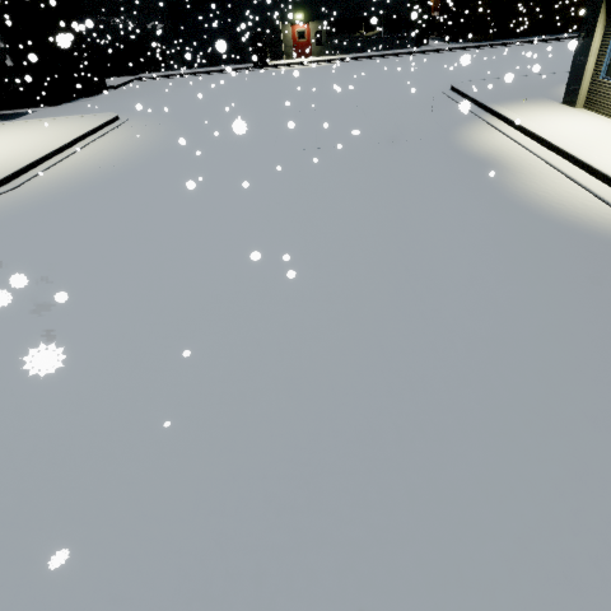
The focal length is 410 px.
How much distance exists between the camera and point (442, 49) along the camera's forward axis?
102ft

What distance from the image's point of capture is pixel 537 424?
3968 millimetres

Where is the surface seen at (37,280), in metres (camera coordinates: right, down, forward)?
(-4.80, -0.44, 7.56)

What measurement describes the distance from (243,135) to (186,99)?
10.5m

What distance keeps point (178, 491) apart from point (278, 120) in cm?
1588

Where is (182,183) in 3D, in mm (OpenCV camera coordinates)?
(-3305, -3283, 11266)

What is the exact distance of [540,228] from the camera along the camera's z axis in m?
7.22

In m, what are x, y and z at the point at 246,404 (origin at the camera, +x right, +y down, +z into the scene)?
(-0.66, 1.12, 4.61)

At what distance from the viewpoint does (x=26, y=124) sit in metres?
19.8

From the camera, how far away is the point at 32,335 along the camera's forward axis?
243 inches

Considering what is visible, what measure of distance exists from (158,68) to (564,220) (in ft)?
121

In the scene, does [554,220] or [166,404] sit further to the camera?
[554,220]

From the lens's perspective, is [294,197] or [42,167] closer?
[294,197]

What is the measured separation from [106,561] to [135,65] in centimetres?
4015

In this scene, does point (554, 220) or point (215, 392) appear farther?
point (554, 220)

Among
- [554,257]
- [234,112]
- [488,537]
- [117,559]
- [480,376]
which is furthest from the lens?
[234,112]

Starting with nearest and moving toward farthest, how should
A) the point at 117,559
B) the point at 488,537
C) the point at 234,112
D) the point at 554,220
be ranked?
the point at 488,537
the point at 117,559
the point at 554,220
the point at 234,112

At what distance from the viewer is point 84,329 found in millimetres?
6165

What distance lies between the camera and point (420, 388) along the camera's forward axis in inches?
177

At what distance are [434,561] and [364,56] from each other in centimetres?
3574

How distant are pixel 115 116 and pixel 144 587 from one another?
20.8 m

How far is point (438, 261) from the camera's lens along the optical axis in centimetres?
668

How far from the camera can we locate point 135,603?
313cm
